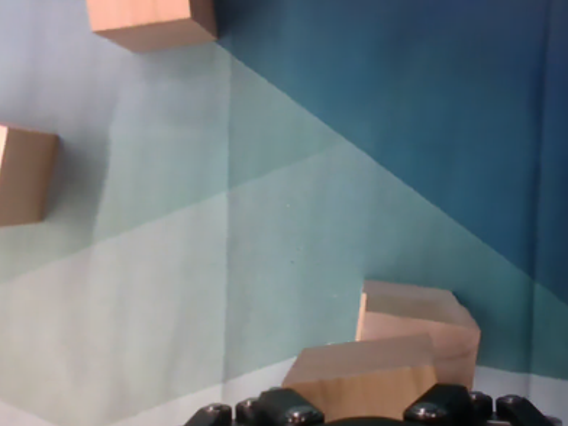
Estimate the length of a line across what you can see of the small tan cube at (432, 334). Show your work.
Real size ≈ 6.0 cm
Endpoints: (358, 322), (478, 342)
Size in the image = √((478 - 358)² + (342 - 322)²) = 122 px
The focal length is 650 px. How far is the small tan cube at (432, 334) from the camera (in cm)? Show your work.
Depth = focal length · real size / size in the image = 650 · 6.0 / 122 = 32.0 cm
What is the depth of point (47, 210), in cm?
43.8
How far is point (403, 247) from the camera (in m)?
0.437
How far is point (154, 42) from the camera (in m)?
0.414
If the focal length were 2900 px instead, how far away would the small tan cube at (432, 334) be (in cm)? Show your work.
Depth = focal length · real size / size in the image = 2900 · 6.0 / 122 = 142.6 cm
